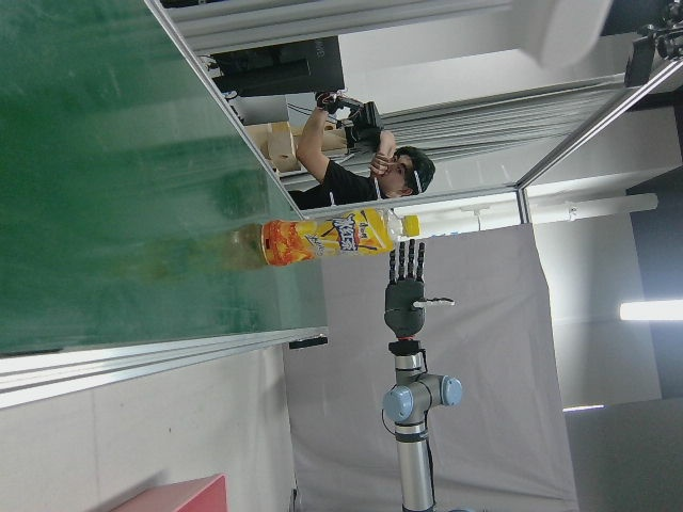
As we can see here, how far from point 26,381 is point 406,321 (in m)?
1.194

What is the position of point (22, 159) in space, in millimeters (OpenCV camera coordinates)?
(-132, -40, 203)

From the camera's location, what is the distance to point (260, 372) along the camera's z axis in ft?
4.526

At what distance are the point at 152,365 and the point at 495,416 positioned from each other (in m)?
1.558

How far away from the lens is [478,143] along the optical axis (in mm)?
3032

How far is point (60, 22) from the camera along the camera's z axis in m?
0.243

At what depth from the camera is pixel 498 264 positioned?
1702 millimetres

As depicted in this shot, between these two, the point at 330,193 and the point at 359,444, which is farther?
the point at 330,193

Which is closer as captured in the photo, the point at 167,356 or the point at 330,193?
the point at 167,356

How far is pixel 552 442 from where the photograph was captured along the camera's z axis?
5.319 feet

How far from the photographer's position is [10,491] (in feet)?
1.436

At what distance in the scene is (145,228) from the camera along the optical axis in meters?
0.310

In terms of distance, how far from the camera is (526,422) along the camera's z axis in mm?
1633

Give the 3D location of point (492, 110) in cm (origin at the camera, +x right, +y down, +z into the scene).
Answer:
(81.7, -79.3, 269.9)

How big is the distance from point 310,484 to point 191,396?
95.0 cm

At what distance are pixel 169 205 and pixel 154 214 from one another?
2.9cm

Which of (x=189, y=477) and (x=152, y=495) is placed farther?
(x=189, y=477)
